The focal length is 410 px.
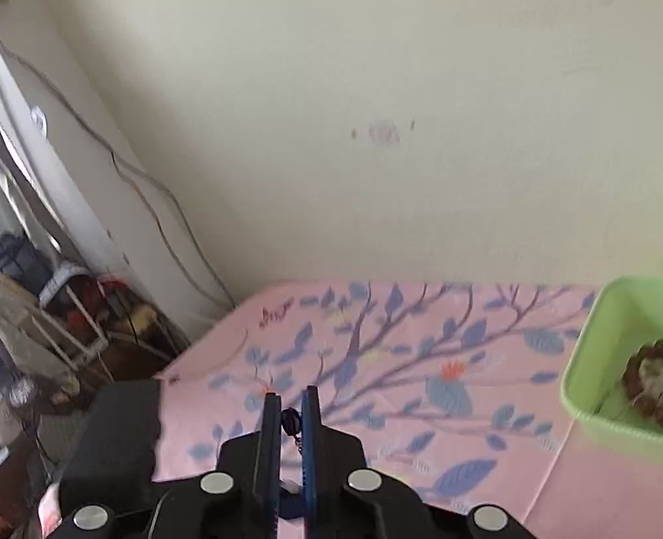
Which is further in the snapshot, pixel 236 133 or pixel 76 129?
pixel 76 129

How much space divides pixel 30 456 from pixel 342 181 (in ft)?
2.67

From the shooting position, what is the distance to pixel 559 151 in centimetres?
31.8

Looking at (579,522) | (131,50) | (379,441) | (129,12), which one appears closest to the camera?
(579,522)

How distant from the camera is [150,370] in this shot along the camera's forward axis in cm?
79.3

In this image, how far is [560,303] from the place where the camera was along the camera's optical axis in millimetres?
388

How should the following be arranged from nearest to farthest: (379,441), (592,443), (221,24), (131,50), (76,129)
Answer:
1. (592,443)
2. (379,441)
3. (221,24)
4. (131,50)
5. (76,129)

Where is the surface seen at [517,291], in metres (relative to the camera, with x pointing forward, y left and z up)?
(0.436, -0.217, -0.021)

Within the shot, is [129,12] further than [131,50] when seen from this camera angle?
No

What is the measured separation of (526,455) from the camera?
0.866 ft

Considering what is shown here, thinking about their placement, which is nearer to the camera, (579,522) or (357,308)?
(579,522)

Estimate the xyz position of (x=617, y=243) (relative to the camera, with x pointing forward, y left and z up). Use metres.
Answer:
(0.325, -0.283, 0.032)

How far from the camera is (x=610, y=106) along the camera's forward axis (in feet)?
0.85

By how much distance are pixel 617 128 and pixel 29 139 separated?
1046 millimetres

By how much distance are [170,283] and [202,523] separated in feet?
2.70

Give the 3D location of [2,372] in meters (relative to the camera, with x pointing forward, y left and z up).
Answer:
(0.674, 0.748, -0.222)

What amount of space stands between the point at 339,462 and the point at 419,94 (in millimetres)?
371

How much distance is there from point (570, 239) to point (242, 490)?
0.40 m

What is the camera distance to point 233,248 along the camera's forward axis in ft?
2.52

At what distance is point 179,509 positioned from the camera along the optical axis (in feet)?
0.21

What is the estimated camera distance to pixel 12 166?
0.82 metres

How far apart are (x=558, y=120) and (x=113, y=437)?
1.265ft

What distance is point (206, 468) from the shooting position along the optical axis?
40.0cm
